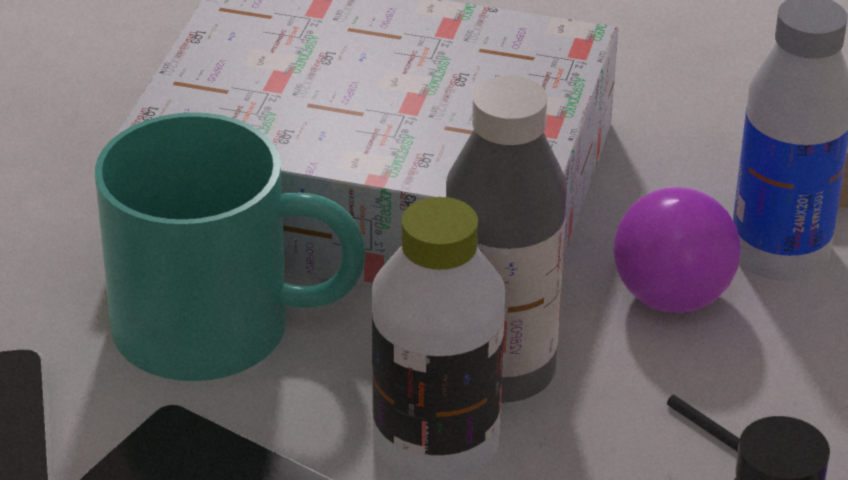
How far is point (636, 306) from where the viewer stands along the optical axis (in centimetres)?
103.2

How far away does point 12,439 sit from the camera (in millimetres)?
948

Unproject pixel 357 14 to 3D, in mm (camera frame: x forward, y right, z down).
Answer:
(1111, -33, -111)

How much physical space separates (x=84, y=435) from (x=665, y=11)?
431 millimetres

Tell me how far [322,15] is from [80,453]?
27.1 centimetres

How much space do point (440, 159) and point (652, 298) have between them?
114mm

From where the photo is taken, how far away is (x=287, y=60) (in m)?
1.08

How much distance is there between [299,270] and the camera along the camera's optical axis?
1.04 metres

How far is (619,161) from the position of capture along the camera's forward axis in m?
1.12

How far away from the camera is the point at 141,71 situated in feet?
3.85

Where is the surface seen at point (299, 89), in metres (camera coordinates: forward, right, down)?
(1.061, -0.058, -0.071)

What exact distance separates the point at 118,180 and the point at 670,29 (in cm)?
35.5

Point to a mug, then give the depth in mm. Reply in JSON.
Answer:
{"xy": [207, 266], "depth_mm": 951}

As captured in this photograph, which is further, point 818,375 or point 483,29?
point 483,29

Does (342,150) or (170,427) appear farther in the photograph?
(342,150)

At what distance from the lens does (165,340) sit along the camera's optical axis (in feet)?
3.20

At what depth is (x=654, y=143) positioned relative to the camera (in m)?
1.13

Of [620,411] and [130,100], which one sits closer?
[620,411]
